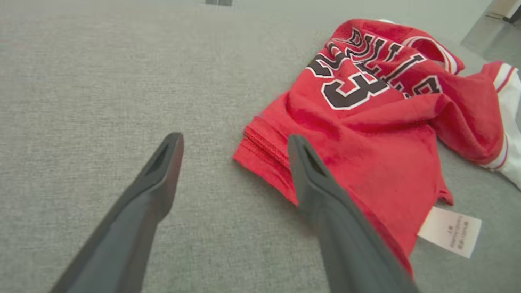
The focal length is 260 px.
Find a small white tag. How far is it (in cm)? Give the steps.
Location: (451, 229)
Edges: (443, 247), (457, 213)
Size in pixels = √((457 - 443)² + (247 - 213)²) = 37 px
Physical size ≈ 2.5 cm
Distance = focal length × physical size / size in pixels = 260 × 2.5 / 37 = 17.6 cm
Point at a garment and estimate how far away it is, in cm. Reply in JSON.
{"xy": [380, 97], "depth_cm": 25.3}
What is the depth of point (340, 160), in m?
0.173
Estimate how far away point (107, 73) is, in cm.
23.3
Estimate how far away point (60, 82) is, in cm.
21.5
